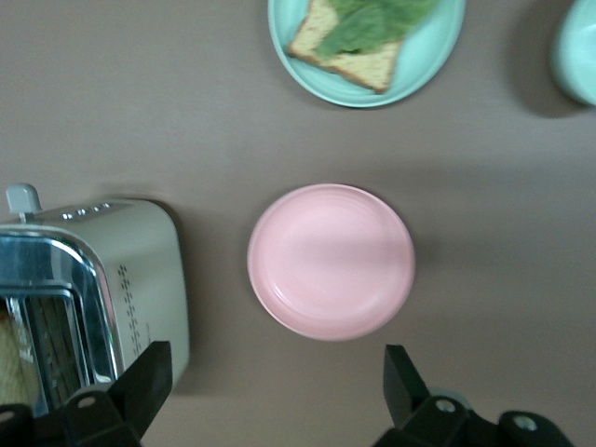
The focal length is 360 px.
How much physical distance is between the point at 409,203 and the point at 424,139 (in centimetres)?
7.7

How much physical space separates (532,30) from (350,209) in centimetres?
27.4

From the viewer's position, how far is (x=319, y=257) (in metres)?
0.458

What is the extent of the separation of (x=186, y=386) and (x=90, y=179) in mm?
311

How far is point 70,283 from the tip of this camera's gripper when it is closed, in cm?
22.1

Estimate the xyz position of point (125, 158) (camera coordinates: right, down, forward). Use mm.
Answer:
(-218, -85, 445)

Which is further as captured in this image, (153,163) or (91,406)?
(153,163)

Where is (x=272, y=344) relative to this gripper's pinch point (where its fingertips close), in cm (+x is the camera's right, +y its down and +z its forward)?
(-2.8, 9.6, 32.6)

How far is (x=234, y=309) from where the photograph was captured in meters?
0.482

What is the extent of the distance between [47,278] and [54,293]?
1.3 cm

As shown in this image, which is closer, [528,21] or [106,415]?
[106,415]

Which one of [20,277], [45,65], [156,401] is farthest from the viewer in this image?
[45,65]

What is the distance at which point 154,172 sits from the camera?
0.447 m

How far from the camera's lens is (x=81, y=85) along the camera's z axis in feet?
1.407

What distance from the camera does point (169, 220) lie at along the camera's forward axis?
438 millimetres

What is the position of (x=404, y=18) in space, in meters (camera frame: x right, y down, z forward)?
(0.107, -0.215, 0.368)

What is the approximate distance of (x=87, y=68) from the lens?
1.392ft

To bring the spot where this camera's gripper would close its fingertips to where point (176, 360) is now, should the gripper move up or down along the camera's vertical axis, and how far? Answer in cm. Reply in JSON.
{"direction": "down", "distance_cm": 10.0}

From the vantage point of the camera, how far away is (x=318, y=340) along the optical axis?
48.5 centimetres

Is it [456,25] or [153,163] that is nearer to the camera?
[456,25]

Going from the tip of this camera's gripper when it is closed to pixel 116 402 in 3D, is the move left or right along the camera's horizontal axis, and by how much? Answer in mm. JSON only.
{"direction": "left", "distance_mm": 47}

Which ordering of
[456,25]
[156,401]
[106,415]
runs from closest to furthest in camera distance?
[106,415] < [156,401] < [456,25]

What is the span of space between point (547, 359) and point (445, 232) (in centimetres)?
22.4

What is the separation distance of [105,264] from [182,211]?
0.161 m

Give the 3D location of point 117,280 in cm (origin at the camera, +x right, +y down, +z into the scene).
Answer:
(-16.1, 4.7, 31.5)

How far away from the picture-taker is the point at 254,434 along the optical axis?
52.4 cm

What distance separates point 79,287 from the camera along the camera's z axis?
0.294 m
